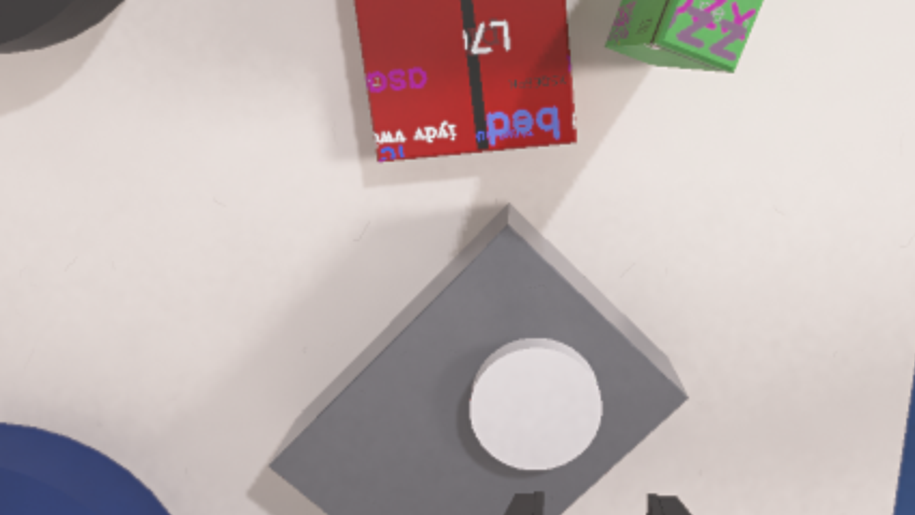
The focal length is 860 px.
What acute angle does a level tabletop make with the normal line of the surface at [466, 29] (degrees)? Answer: 90 deg
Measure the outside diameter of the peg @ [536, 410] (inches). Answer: 1.3 inches
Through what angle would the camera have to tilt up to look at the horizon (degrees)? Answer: 76 deg
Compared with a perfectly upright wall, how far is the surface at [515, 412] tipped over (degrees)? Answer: 90 deg
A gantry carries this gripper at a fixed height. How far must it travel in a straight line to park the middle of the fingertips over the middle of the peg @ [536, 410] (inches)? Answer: 0.4 inches
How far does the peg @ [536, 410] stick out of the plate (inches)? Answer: 0.3 inches
